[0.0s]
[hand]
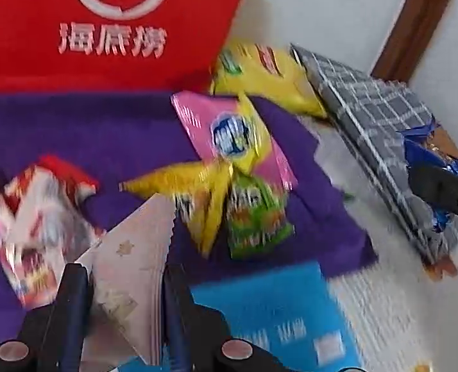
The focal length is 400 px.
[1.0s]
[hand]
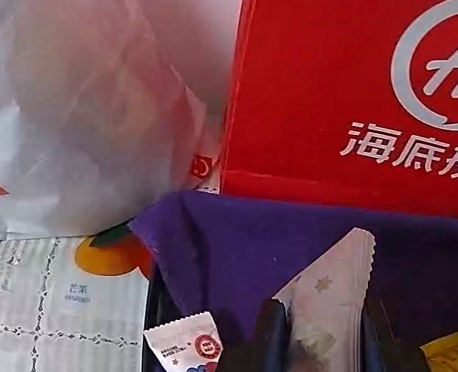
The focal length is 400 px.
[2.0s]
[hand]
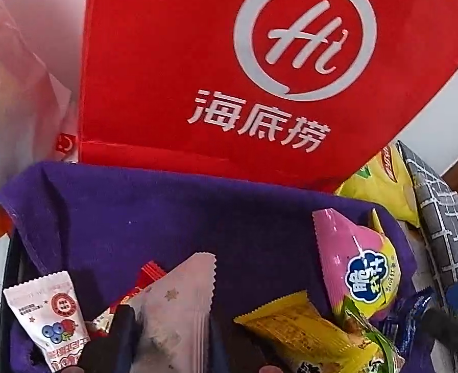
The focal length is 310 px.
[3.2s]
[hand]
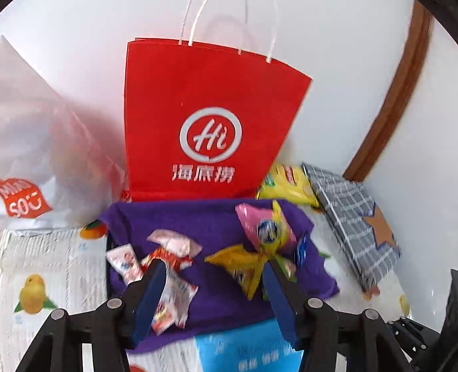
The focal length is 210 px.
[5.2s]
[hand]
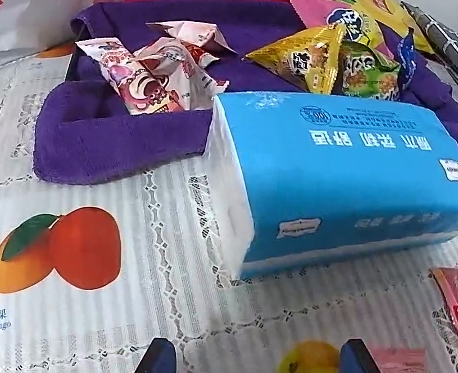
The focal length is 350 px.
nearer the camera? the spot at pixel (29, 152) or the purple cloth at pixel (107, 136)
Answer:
The purple cloth at pixel (107, 136)
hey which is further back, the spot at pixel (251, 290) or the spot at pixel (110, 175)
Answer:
The spot at pixel (110, 175)
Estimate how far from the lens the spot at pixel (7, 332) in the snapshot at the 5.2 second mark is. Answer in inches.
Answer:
5.5 inches
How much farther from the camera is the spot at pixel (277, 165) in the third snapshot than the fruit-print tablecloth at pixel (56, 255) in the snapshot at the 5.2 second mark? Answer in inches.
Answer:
2.4 inches
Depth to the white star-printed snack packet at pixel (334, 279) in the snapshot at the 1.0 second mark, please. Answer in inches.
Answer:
4.9 inches
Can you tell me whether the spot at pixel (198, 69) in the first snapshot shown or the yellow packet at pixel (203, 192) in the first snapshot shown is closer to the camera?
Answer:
The yellow packet at pixel (203, 192) in the first snapshot shown
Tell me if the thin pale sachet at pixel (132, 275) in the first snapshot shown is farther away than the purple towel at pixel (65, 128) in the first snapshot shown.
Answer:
No
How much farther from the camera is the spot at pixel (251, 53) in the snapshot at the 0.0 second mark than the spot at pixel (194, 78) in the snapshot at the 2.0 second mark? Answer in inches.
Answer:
12.3 inches
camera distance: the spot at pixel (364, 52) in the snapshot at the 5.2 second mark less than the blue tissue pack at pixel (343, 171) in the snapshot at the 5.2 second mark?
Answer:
No
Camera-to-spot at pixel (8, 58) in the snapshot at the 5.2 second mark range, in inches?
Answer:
11.6 inches
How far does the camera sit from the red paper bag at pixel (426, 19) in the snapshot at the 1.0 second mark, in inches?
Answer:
6.0 inches
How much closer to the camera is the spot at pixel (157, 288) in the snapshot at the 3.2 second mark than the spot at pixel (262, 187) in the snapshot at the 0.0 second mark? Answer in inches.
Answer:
8.3 inches
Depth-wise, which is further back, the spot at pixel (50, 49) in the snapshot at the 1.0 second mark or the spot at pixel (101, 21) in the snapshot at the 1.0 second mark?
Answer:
The spot at pixel (101, 21) in the snapshot at the 1.0 second mark
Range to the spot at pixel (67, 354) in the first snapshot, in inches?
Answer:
2.9 inches
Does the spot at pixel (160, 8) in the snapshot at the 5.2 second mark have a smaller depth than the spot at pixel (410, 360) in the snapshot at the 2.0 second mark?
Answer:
No
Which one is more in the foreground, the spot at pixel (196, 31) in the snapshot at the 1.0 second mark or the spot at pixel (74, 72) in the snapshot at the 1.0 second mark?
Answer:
The spot at pixel (74, 72) in the snapshot at the 1.0 second mark
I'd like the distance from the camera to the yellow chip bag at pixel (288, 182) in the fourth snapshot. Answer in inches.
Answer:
17.5 inches
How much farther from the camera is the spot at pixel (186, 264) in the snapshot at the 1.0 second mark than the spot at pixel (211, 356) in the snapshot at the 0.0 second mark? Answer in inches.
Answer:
6.0 inches
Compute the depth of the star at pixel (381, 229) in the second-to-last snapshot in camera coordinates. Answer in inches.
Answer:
18.4 inches
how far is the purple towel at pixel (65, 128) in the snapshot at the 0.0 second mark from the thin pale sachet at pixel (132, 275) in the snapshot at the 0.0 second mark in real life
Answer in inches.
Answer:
10.2 inches
